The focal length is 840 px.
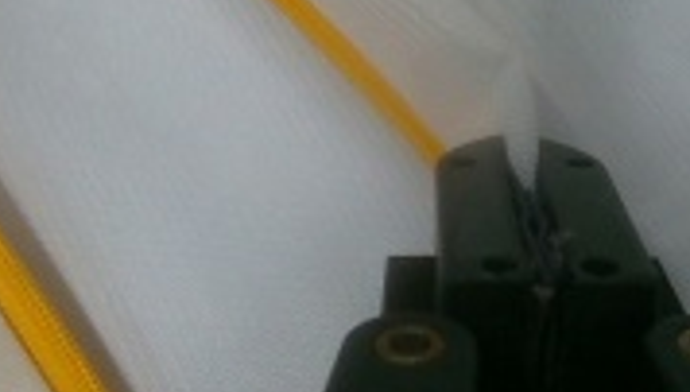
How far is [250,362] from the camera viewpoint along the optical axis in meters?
0.096

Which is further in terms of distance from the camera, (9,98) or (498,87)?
(9,98)

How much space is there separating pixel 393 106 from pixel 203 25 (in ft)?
0.117

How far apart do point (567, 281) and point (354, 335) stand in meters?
0.020

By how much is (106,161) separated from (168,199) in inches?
0.67

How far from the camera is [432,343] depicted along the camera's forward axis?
73 millimetres

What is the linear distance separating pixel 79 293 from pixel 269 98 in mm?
31

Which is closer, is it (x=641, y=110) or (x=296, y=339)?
(x=296, y=339)

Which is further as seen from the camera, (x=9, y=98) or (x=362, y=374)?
(x=9, y=98)

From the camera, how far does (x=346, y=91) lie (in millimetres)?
104

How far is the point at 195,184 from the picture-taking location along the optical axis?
4.32 inches

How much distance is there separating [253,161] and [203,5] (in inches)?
1.39

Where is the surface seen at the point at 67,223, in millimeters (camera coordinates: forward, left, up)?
(116, 36, -4)

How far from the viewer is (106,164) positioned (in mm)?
126

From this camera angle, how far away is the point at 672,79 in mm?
118

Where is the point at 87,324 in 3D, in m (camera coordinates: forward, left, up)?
(0.097, 0.028, -0.014)

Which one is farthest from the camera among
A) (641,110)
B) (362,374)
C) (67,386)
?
(641,110)

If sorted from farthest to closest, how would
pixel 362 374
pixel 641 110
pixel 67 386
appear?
pixel 641 110 > pixel 67 386 > pixel 362 374

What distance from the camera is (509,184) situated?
0.308 ft

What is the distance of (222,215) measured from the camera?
100 millimetres

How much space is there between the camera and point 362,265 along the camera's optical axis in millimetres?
96

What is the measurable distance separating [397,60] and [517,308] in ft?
0.133

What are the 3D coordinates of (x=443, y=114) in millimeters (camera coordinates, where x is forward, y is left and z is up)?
(103, -12, 10)
